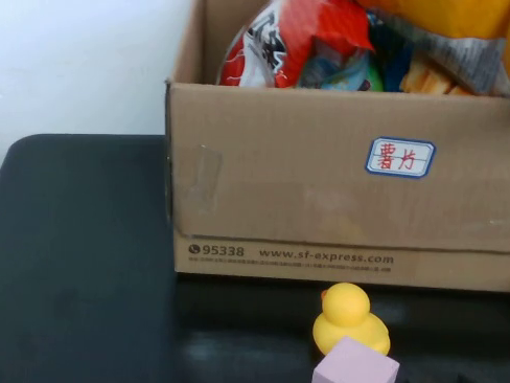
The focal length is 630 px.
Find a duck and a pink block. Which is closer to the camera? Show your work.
Duck: pixel (347, 316), depth ≈ 40.7 cm
Pink block: pixel (354, 377), depth ≈ 36.6 cm
Comparison: 36.6 < 40.7
Answer: pink block
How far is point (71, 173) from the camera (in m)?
0.601
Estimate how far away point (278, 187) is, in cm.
42.0
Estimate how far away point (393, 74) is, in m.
0.480
